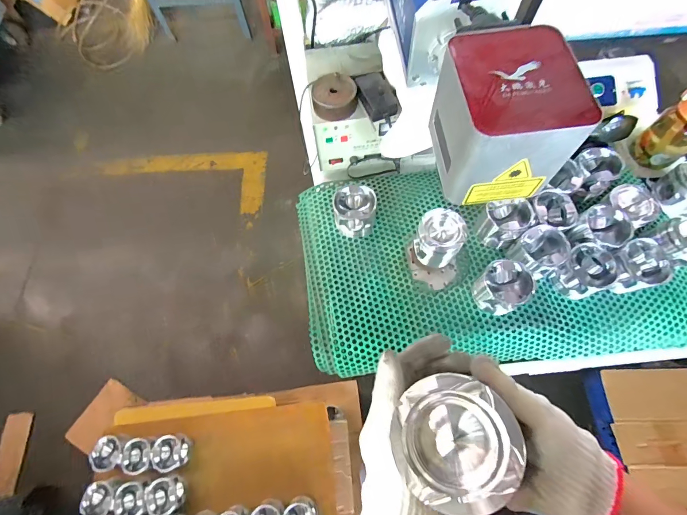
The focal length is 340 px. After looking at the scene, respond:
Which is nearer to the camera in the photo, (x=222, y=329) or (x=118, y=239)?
(x=222, y=329)

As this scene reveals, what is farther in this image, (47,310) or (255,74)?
(255,74)

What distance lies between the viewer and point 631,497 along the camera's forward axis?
25.5cm

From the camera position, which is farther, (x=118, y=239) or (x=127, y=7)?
(x=127, y=7)

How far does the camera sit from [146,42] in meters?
1.883

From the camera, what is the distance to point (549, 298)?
0.603m

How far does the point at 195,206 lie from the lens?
1580 mm

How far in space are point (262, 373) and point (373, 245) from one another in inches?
31.29

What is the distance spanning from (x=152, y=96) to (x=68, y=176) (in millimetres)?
799

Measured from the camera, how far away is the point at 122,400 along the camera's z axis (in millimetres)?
1252

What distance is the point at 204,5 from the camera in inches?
70.45

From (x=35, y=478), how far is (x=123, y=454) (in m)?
0.581

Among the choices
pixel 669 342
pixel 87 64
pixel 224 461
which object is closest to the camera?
pixel 669 342

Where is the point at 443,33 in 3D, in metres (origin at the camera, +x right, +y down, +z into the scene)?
(0.112, -0.250, 0.379)

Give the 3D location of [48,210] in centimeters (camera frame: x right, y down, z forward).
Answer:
(-125.5, -19.9, 144.9)

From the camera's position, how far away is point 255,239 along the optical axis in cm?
150.7

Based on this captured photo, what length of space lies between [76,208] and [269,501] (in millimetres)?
1420

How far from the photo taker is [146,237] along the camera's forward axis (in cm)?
152.2

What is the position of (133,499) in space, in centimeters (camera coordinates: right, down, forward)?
(-51.7, 59.5, 83.9)

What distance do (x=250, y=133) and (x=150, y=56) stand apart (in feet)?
2.148

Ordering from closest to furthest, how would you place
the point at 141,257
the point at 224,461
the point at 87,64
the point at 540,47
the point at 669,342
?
the point at 540,47
the point at 669,342
the point at 224,461
the point at 141,257
the point at 87,64

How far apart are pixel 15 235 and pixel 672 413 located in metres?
2.452

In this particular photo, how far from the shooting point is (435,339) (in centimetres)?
28.7
